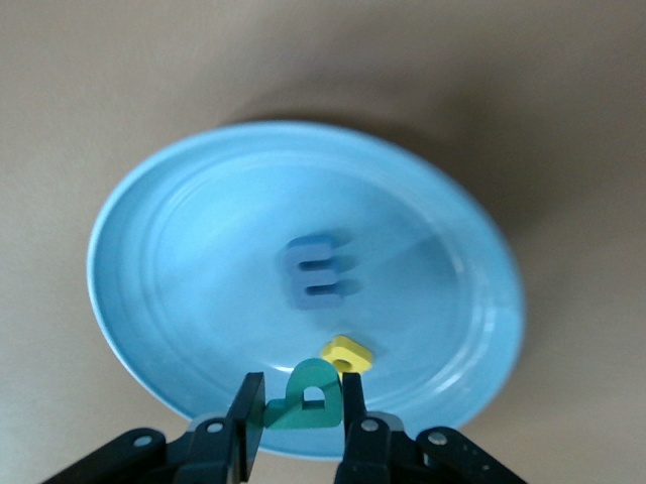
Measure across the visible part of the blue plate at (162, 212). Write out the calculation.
Physical size ≈ 18.3 cm
Edge pixels: (87, 258), (521, 293)
Apparent size = √((521 − 87)² + (293 − 258)²) = 435 px
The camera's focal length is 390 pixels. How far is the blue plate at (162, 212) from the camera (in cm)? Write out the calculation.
Distance from the camera = focal length × physical size ÷ apparent size = 390 × 18.3 ÷ 435 = 16.4 cm
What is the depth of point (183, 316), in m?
0.208
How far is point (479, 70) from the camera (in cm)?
13.8
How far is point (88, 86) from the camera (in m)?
0.156
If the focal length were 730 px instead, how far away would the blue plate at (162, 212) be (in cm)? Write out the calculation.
Distance from the camera = focal length × physical size ÷ apparent size = 730 × 18.3 ÷ 435 = 30.7 cm
